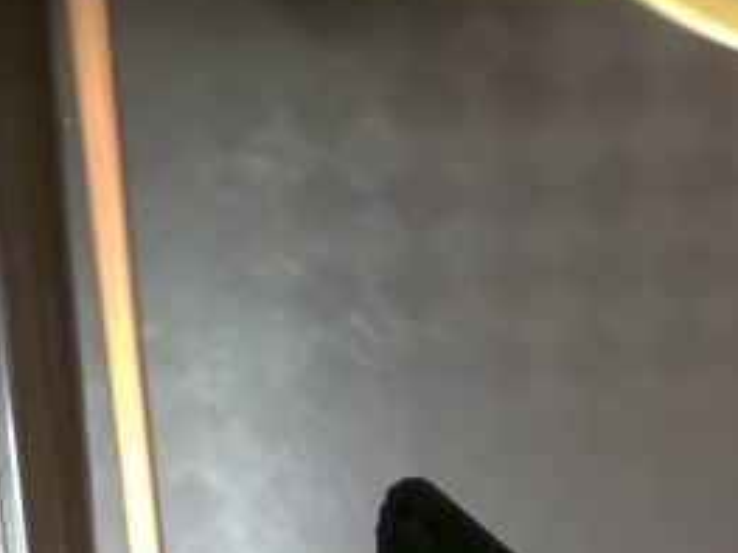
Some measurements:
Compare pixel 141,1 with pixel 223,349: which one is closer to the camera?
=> Pixel 141,1
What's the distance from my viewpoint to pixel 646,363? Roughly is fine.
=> Roughly 8 in
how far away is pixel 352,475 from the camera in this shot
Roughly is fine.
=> Roughly 7 in
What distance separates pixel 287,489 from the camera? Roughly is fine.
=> Roughly 7 in
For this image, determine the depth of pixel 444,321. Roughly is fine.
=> Roughly 7 in
